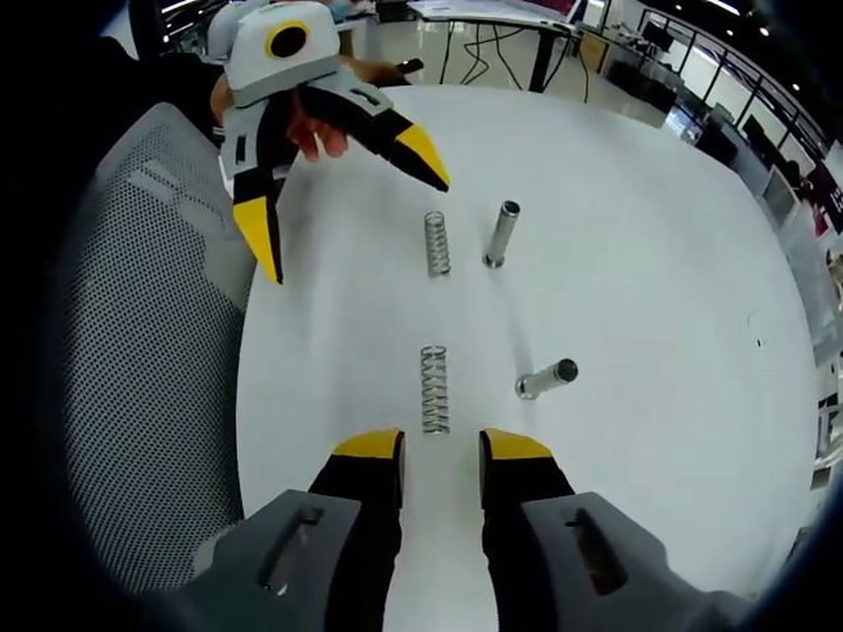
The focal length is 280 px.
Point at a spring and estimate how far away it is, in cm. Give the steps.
Position in the image: (435, 375)
Edge pixels: (433, 346), (435, 432)
Size in pixels = √((435 − 433)² + (432 − 346)²) = 86 px
Real size ≈ 5.4 cm
Distance = focal length × real size ÷ size in pixels = 280 × 5.4 ÷ 86 = 17.6 cm
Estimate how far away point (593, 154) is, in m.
0.278
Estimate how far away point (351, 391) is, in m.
0.164
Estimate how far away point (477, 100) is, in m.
0.324
